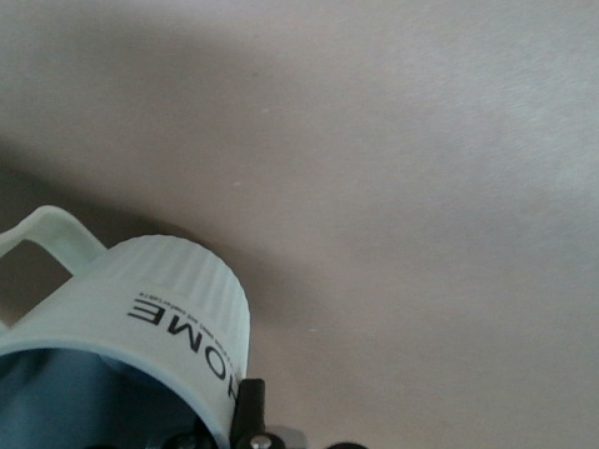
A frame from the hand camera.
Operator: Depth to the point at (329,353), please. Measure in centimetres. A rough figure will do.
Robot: 23 centimetres.
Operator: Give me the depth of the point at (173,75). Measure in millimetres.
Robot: 193 millimetres.
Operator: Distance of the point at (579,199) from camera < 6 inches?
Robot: No.
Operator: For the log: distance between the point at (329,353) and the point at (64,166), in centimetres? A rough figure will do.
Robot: 15 centimetres.
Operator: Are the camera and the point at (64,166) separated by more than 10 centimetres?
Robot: Yes.
